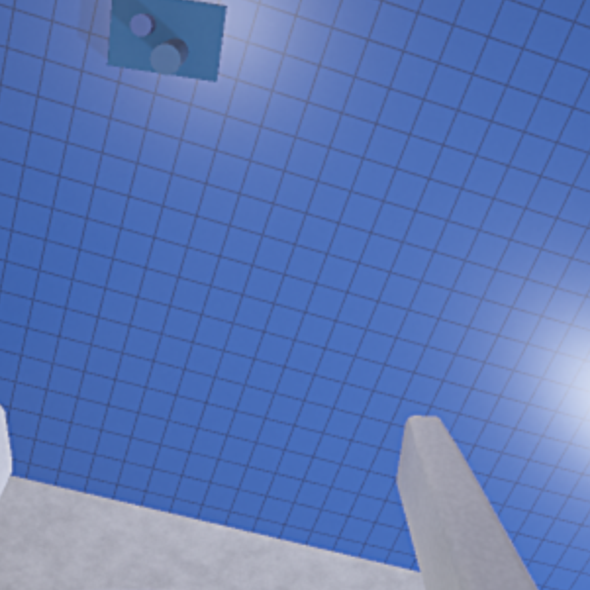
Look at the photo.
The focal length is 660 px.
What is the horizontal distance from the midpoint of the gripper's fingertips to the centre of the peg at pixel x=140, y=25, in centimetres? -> about 8 centimeters
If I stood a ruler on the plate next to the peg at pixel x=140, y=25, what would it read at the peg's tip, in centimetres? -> about 2 centimeters
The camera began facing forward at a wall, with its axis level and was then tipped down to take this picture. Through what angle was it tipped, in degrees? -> about 65 degrees
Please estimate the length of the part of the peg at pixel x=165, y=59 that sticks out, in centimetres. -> about 5 centimeters
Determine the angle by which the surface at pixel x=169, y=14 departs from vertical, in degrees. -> about 90 degrees
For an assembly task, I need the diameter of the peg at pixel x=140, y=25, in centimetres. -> about 1 centimeter
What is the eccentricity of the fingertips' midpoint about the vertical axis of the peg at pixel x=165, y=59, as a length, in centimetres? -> about 5 centimeters
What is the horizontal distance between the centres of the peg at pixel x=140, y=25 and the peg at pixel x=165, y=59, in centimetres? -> about 2 centimeters
